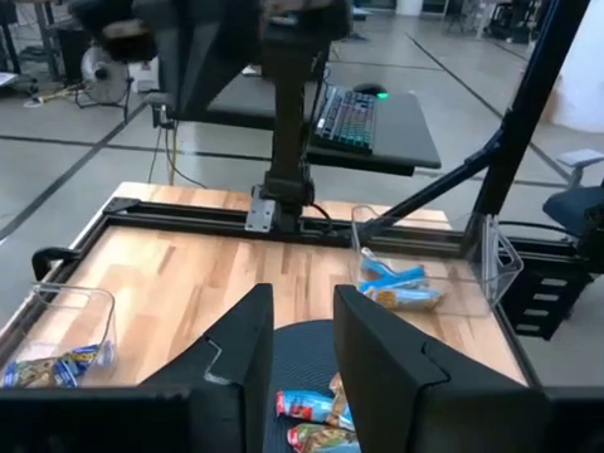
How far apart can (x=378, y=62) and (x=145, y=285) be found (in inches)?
192.24

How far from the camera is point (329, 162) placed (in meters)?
1.072

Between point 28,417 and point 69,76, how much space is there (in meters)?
4.625

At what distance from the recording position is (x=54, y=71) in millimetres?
3812

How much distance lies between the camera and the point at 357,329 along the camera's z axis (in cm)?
8.5

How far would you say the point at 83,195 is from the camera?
8.094ft

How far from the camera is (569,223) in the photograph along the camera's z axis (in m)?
1.899

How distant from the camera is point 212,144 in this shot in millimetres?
3242

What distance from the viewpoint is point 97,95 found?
3653mm

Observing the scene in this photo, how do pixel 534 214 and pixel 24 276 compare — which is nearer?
pixel 24 276

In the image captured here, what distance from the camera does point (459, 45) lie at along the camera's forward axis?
560.1 cm

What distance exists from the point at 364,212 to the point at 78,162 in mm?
2647

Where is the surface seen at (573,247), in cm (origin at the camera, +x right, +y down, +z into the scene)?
(54.2, 4.2, 86.1)

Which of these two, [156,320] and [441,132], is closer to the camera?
[156,320]

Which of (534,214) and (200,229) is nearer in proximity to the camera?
(200,229)

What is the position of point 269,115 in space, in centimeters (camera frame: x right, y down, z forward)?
(-8.3, -28.1, 103.0)

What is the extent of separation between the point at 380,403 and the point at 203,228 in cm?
76.5

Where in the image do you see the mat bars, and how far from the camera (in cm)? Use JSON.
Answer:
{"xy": [308, 409], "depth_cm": 49.5}
